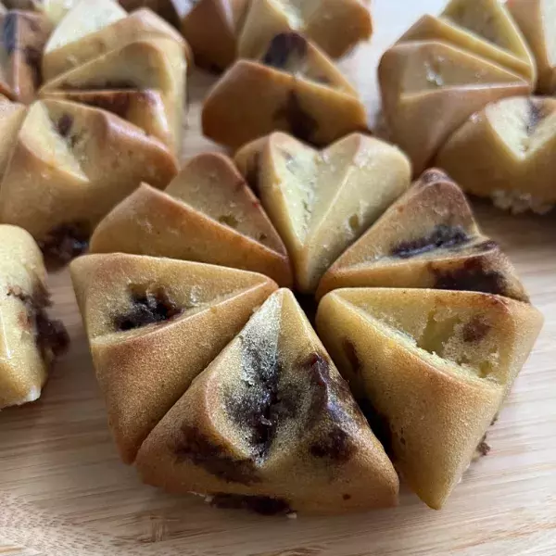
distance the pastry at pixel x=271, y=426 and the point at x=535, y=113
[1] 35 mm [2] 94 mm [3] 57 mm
[2] 94 mm

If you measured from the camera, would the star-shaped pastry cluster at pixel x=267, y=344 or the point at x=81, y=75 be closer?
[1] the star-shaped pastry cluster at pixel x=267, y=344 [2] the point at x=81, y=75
[1] the star-shaped pastry cluster at pixel x=267, y=344

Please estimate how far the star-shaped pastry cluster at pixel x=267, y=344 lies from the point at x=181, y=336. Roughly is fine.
14 mm.

